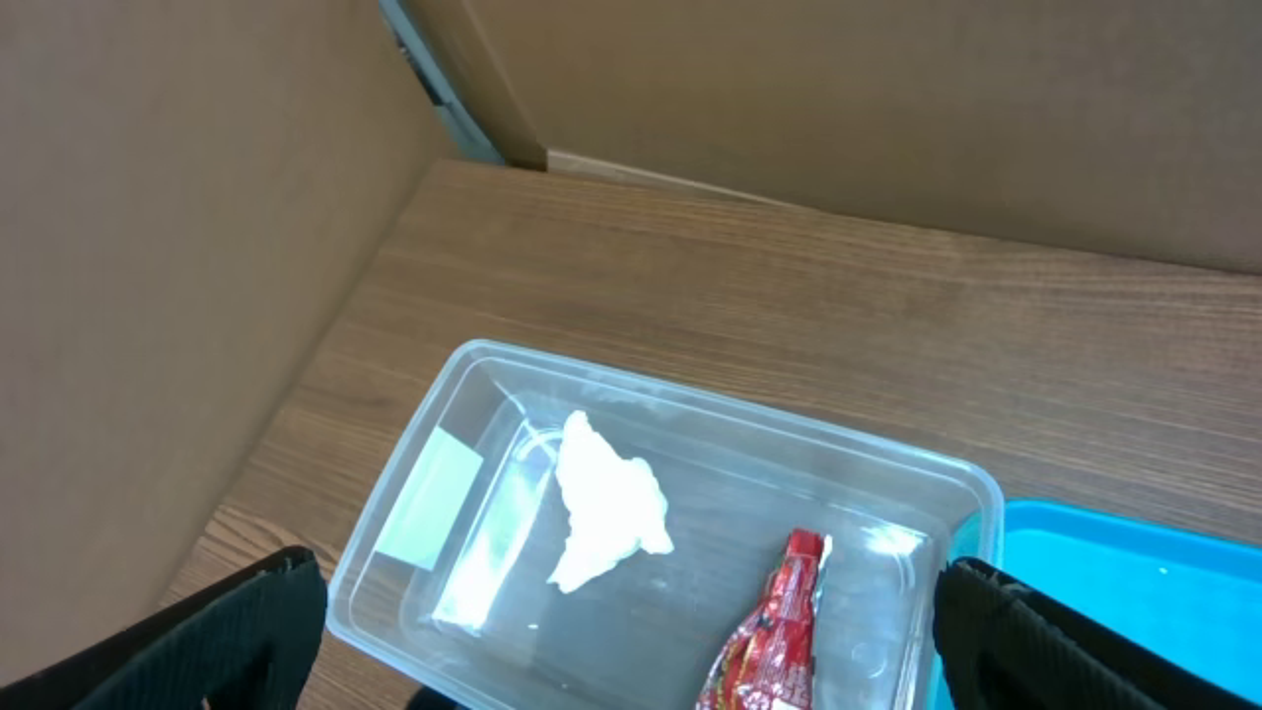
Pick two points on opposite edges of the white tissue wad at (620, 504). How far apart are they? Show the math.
Real size ≈ 6.4 cm
Endpoints: (564, 501), (666, 508)
Size in the image = √((666 − 564)² + (508 − 501)²) = 102 px
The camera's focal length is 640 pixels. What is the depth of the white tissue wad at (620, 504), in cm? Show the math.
Depth = focal length × real size ÷ size in the image = 640 × 6.4 ÷ 102 = 40.2 cm
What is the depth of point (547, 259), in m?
0.57
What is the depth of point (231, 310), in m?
0.51
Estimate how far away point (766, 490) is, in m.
0.42
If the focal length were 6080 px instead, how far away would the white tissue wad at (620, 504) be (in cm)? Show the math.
Depth = focal length × real size ÷ size in the image = 6080 × 6.4 ÷ 102 = 381.5 cm
